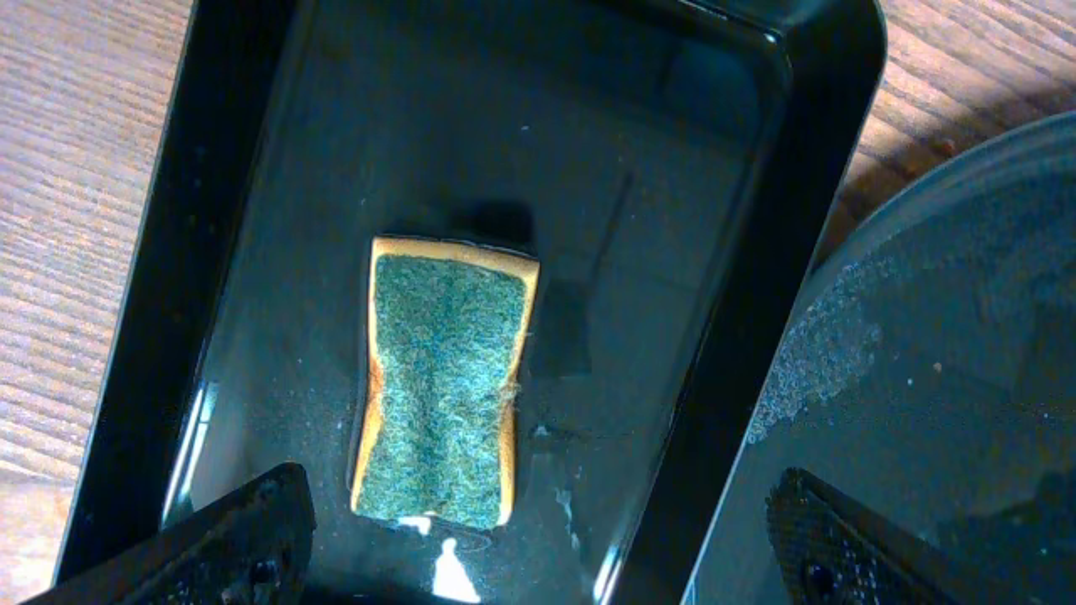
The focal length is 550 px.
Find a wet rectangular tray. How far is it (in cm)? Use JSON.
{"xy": [614, 136], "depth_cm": 19.5}
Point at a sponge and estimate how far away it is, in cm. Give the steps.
Location: (449, 288)
Edges: (430, 513), (456, 242)
Size in the image = √((456 - 430)² + (513 - 242)²) = 272 px
True size ≈ 9.1 cm
Depth = focal length × true size / size in the image = 550 × 9.1 / 272 = 18.4 cm
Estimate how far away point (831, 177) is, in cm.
17.2
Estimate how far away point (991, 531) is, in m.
0.234
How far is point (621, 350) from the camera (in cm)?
20.7
